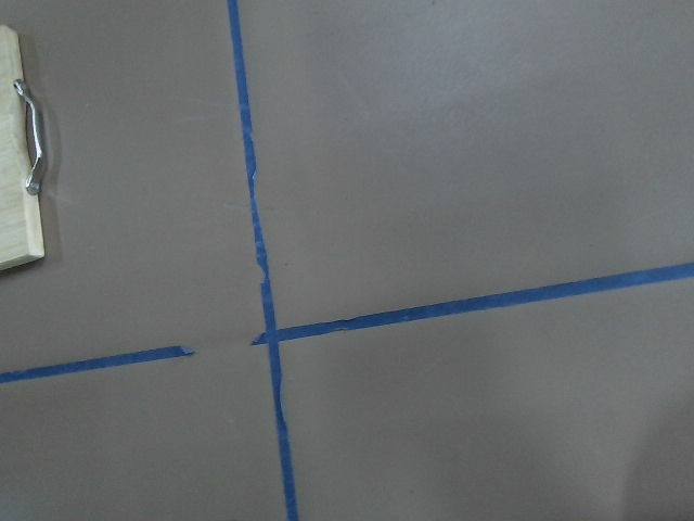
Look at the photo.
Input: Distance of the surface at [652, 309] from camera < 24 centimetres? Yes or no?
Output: No
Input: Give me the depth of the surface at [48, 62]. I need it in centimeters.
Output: 50.3
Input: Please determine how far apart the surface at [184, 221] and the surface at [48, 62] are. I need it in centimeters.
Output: 23.3
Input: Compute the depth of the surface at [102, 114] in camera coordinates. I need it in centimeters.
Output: 48.1
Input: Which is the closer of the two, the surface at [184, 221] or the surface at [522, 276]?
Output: surface at [522, 276]
